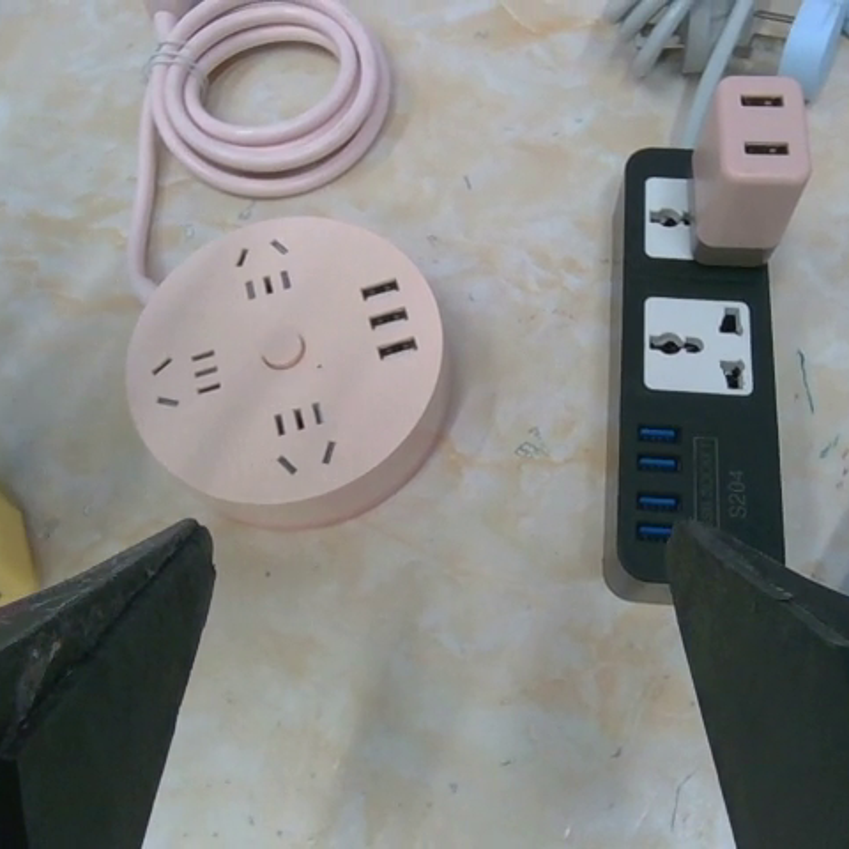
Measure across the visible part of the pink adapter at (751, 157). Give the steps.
Actual span ≈ 5.7 cm
Edge pixels: (751, 76), (751, 266)
Span in pixels = 266 - 76 = 190 px
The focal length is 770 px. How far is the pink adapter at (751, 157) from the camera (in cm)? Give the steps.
Distance from the camera = focal length × actual span / span in pixels = 770 × 5.7 / 190 = 23.1 cm
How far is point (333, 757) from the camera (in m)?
0.23
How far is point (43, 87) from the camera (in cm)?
34.7
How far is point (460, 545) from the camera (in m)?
0.26
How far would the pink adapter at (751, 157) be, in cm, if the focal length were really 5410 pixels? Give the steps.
Distance from the camera = focal length × actual span / span in pixels = 5410 × 5.7 / 190 = 162.3 cm
